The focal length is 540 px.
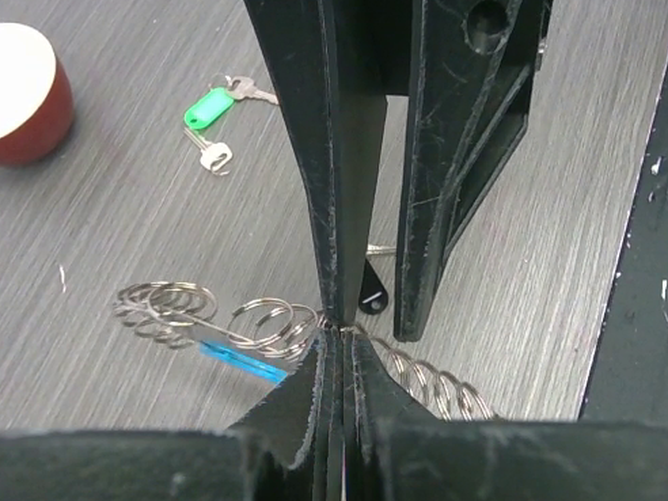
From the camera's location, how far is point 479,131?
0.446 ft

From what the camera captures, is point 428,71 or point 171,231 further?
point 171,231

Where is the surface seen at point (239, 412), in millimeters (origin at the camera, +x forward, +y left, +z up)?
(346, 62, -106)

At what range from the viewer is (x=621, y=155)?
15.14 inches

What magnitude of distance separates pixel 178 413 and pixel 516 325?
230 millimetres

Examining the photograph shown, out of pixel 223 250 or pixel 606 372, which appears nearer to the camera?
pixel 606 372

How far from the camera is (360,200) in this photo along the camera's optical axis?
147 mm

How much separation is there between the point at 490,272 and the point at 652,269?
10.7 centimetres

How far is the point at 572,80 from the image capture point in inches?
16.38

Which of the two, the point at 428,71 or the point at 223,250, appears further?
the point at 223,250

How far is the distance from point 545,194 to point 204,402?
27.8cm

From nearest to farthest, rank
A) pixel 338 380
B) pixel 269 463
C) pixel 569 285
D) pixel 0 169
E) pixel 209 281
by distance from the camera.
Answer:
pixel 269 463
pixel 338 380
pixel 569 285
pixel 209 281
pixel 0 169

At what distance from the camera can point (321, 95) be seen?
0.121 meters

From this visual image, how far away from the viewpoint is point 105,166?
1.449ft

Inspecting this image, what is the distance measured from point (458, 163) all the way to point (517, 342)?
0.252 m

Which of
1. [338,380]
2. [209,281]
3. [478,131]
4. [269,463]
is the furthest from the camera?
[209,281]

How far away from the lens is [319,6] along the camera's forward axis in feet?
0.365

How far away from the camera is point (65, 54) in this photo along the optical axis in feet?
1.639

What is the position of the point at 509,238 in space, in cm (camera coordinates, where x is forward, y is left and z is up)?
(36.9, -12.3, 0.8)

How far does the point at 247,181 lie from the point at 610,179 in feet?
0.880

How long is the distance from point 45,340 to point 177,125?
0.195 metres

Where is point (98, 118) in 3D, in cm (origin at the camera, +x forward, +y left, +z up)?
(46.4, 20.0, 11.2)

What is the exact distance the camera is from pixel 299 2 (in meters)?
0.112
